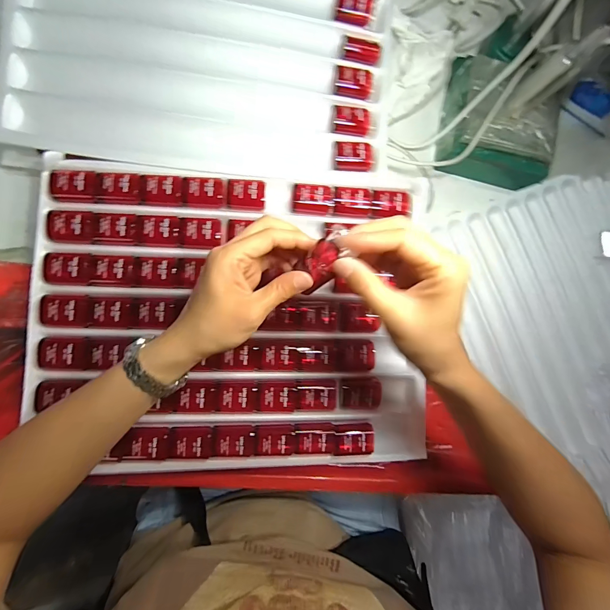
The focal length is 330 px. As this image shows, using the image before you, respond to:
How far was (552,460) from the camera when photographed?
0.27 m

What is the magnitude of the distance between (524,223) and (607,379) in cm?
20.1

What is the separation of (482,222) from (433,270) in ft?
0.75

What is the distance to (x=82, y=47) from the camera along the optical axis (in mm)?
379

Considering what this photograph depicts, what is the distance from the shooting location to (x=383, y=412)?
357 mm

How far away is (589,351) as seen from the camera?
1.276 ft

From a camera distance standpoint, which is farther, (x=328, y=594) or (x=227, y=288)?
(x=328, y=594)

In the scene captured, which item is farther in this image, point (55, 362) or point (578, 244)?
point (578, 244)

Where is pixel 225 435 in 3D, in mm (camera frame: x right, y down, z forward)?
(-77, 127, 326)

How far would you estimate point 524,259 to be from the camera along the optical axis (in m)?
0.39

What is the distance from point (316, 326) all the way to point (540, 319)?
0.27 metres

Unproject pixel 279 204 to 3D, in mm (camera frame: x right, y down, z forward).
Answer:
(-28, -110, 367)

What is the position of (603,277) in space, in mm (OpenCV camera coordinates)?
(359, -33, 402)

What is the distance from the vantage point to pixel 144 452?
1.038 feet

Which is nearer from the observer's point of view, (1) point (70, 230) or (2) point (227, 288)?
(2) point (227, 288)

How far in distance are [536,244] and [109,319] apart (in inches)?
18.73

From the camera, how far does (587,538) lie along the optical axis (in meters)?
0.26

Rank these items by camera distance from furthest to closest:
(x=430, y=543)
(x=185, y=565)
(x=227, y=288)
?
(x=430, y=543) → (x=185, y=565) → (x=227, y=288)

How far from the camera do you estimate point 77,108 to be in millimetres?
384

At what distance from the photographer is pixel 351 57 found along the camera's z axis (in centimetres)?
37.5

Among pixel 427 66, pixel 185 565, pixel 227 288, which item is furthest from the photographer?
pixel 427 66

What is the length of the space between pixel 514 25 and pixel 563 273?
0.30 m

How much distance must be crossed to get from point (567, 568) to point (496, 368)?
17.7cm
